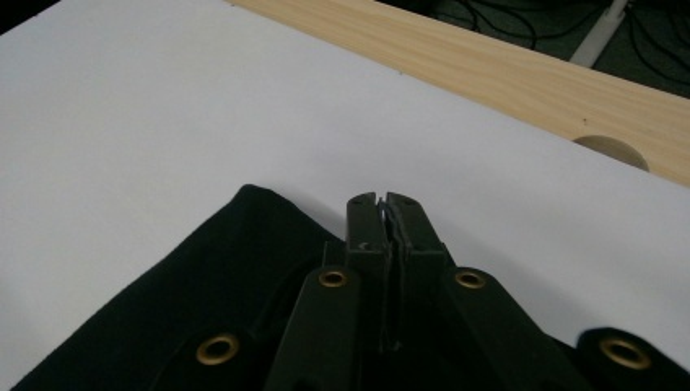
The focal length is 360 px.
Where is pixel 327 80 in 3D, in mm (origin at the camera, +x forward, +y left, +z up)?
(275, 13, 89)

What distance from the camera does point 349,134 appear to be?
9.59 inches

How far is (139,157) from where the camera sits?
0.849 ft

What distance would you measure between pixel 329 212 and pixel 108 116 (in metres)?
0.214

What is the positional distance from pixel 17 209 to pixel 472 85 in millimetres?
350

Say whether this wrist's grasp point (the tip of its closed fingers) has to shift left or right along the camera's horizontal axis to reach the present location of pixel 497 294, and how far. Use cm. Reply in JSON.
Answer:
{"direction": "right", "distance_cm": 2.1}

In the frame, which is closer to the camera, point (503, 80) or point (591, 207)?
point (591, 207)

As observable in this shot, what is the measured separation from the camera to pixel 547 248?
0.184 metres

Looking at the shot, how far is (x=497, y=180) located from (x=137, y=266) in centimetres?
22.1

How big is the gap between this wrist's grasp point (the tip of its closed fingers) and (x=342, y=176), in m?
0.115

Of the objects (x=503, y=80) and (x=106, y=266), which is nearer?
(x=106, y=266)

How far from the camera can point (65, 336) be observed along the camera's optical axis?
194mm

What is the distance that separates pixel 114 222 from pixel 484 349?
24.7cm

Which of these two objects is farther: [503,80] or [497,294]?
[503,80]

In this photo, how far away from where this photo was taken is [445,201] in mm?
207

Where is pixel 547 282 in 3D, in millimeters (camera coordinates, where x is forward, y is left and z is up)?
(175, -101, -43)

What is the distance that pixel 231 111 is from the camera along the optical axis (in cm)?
27.1

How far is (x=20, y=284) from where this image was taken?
0.708 ft

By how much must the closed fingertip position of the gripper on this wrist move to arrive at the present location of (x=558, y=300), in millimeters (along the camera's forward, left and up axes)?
(58, -95, -44)

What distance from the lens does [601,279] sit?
0.172 metres

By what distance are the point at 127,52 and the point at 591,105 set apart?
0.400 metres

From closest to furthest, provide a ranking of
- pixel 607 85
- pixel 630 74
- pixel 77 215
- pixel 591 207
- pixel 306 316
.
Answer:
pixel 306 316 → pixel 591 207 → pixel 77 215 → pixel 607 85 → pixel 630 74

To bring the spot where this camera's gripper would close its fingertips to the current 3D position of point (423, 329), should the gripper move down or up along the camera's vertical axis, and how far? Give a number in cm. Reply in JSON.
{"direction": "down", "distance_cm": 2.5}

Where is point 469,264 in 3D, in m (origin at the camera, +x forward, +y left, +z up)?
(0.185, -0.065, -0.036)

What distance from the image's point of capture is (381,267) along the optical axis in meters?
0.082

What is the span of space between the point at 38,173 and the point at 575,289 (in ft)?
1.186

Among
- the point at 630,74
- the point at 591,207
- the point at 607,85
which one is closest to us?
the point at 591,207
